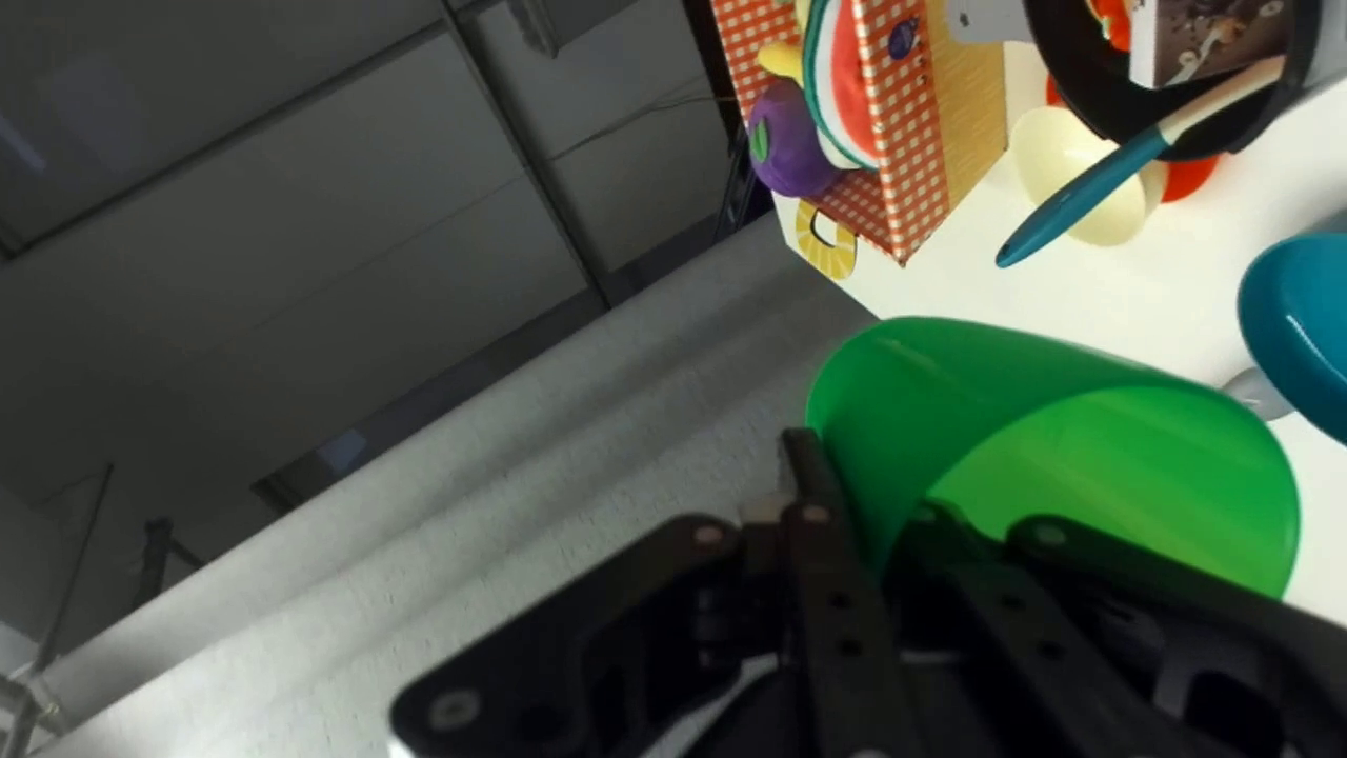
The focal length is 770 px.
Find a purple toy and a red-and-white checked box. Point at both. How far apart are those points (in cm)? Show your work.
Purple toy: at (795, 153), depth ≈ 52.1 cm
Red-and-white checked box: at (916, 174), depth ≈ 44.0 cm
Difference in the image plane ≈ 6.7 cm
Depth difference = 52.1 − 44.0 = 8.1 cm
Straight-line distance = √(difference in the image plane² + depth difference²) = √(6.7² + 8.1²) = 10.5 cm
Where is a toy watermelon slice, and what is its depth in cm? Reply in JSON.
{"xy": [845, 84], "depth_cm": 41.5}
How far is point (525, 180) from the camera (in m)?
2.826
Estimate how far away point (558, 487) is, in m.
1.474
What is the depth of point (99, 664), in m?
1.638
